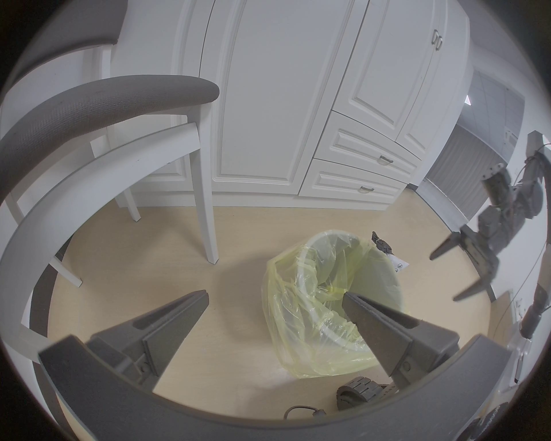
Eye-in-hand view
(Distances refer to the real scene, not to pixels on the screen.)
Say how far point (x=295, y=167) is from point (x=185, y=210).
467 mm
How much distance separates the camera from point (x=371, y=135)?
481 mm
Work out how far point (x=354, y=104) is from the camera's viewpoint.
384 mm
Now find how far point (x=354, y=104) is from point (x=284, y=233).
540 mm
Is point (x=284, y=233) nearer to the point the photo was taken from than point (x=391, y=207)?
Yes
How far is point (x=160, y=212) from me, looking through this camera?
504 mm
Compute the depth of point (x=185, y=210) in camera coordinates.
544 mm
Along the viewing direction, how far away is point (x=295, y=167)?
542 mm
